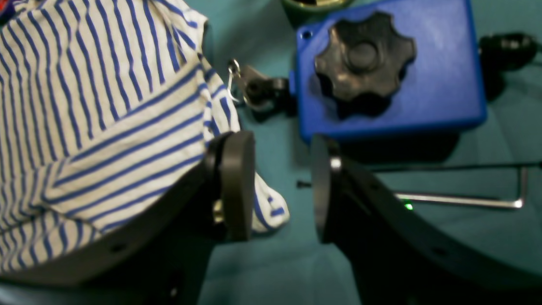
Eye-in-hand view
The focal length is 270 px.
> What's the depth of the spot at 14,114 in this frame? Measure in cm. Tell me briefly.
About 32.3 cm.
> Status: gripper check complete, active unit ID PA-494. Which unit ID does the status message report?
The status message reports unit ID PA-494.
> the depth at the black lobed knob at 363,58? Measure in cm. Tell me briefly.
16.4 cm from the camera.
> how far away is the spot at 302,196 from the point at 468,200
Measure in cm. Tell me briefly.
Around 12.7 cm.
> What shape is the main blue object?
Roughly rectangular with rounded corners
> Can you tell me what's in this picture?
A dark gripper reaches over a teal surface holding a crumpled striped cloth, a blue block-shaped object with a black knob, and a thin metal rod.
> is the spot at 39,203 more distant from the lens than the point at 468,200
Yes.
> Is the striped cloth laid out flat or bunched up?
The striped cloth is bunched up with loose folds.
